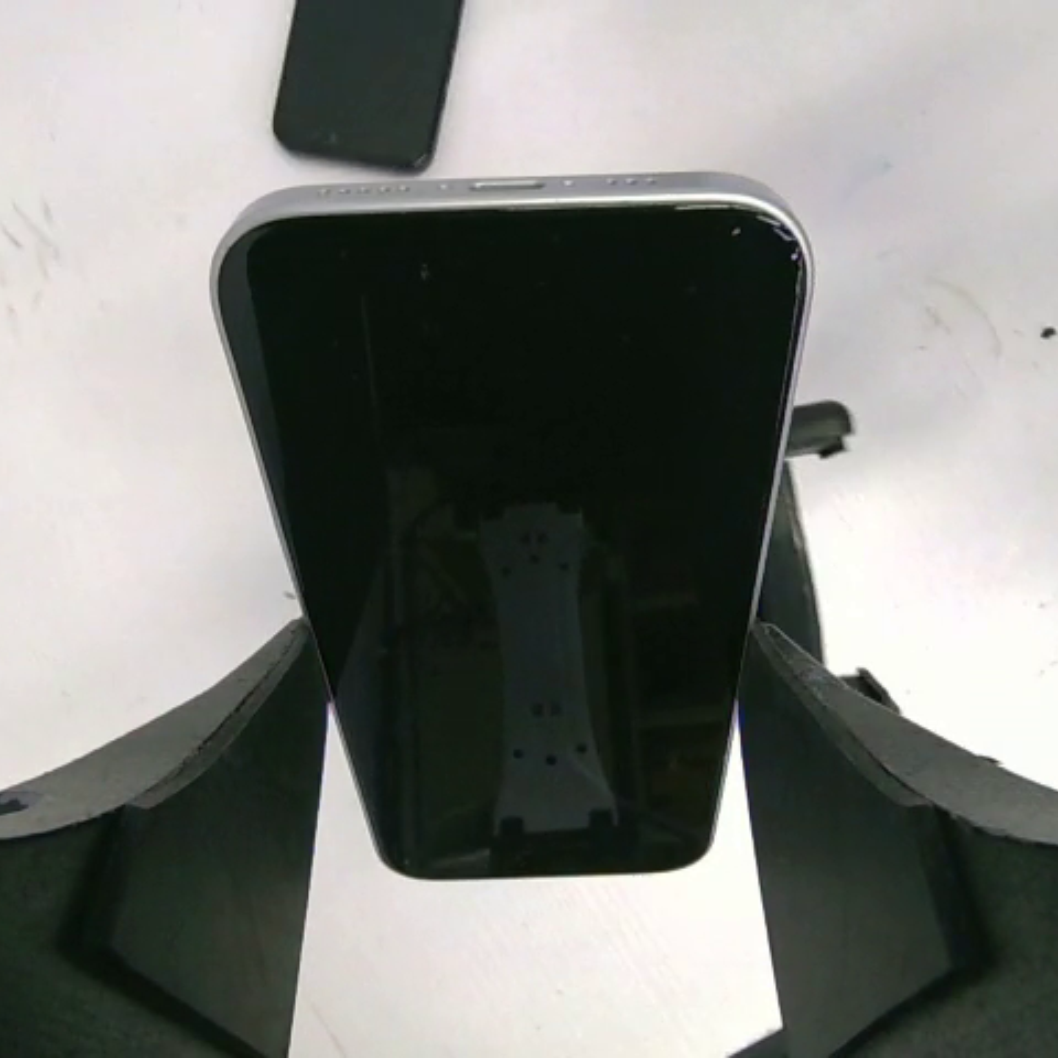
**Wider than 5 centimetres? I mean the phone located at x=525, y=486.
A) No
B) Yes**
B) Yes

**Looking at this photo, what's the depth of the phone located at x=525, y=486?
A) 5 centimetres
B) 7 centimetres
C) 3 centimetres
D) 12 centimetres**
D) 12 centimetres

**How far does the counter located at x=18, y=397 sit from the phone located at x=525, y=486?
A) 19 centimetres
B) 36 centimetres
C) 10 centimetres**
B) 36 centimetres

